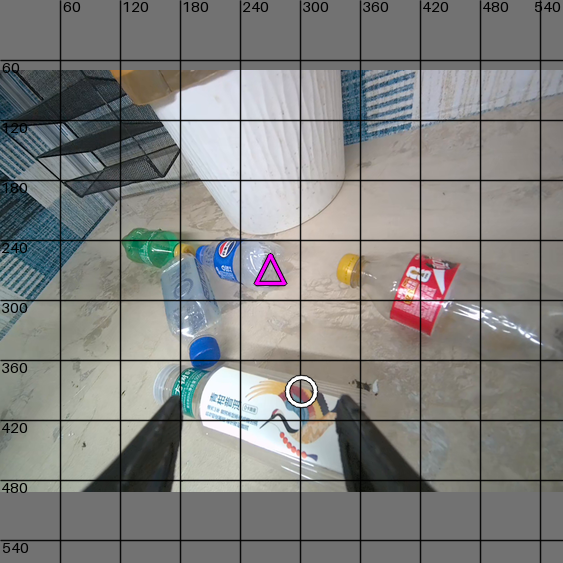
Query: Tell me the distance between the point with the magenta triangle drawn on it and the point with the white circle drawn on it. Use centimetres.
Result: 14 cm
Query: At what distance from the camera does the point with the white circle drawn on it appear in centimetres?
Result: 17 cm
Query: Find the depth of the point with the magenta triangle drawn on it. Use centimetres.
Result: 28 cm
